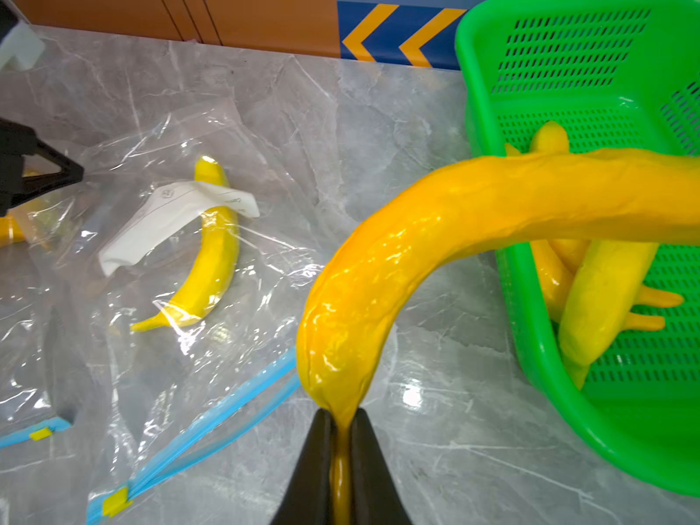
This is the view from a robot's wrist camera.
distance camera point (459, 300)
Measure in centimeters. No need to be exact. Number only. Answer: 28
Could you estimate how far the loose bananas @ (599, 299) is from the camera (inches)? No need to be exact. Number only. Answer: 8
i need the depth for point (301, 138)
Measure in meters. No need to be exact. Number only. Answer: 0.36
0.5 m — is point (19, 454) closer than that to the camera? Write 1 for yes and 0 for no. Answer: 1
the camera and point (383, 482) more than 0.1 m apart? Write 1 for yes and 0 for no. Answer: 0
